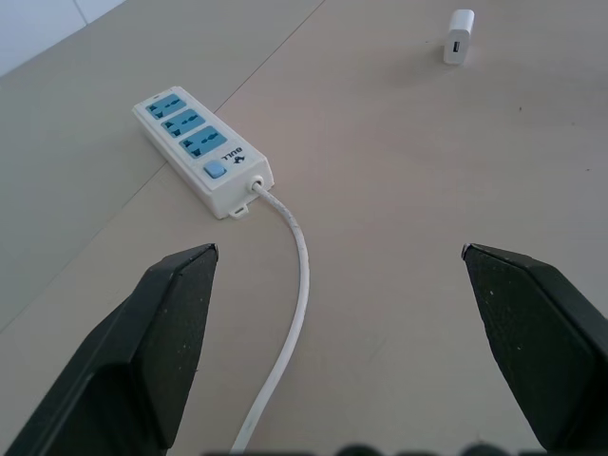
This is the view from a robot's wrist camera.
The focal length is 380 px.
**More than 600mm between the camera and the spot at (68, 255)?**
nope

**Quick one: depth of the spot at (53, 185)? (in mm) No need to be exact.**
approx. 373mm

**Say the depth of the spot at (57, 264). (in mm) No need to be exact.**
approx. 308mm

**Depth of the spot at (229, 220) from the viewer? (in mm) No need to be exact.**
approx. 309mm

